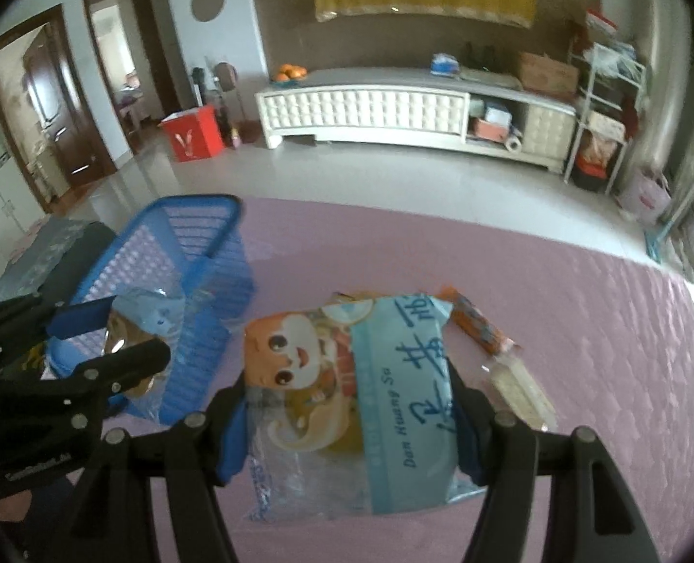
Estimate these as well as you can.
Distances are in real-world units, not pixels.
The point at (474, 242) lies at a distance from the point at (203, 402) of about 40.5 centimetres.
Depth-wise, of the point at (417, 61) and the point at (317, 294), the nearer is the point at (317, 294).
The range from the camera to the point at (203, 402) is 28.2 centimetres.
